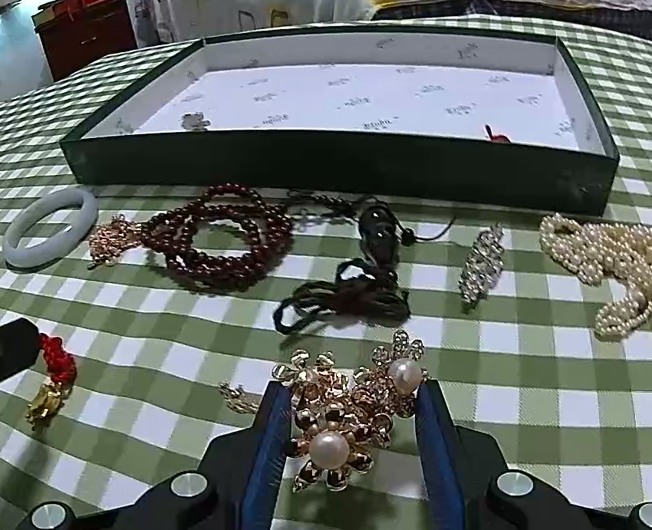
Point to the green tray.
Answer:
(339,160)

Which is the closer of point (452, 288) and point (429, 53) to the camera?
point (452, 288)

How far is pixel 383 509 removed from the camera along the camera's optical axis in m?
0.122

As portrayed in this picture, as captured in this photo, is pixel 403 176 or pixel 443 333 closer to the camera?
pixel 443 333

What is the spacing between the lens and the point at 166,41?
1779 millimetres

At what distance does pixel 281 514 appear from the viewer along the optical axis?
12.4 centimetres

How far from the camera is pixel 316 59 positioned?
1.303 feet

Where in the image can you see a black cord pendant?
(354, 283)

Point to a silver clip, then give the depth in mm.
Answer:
(482, 264), 183 mm

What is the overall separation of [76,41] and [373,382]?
90.95 inches

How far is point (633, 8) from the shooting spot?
842 mm

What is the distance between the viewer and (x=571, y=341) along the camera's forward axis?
15.6cm

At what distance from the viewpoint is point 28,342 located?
14.8cm

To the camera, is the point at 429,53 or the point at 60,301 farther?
the point at 429,53

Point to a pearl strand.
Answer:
(611, 268)

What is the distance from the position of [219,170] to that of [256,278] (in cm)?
8.3

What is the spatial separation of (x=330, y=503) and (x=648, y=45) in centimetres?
66.1

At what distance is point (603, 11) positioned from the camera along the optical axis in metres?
0.806

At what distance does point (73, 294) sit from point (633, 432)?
0.805ft

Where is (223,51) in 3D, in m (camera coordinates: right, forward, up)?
(-0.100, 0.415, 0.205)

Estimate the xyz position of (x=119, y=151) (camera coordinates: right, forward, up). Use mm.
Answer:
(-126, 262, 69)
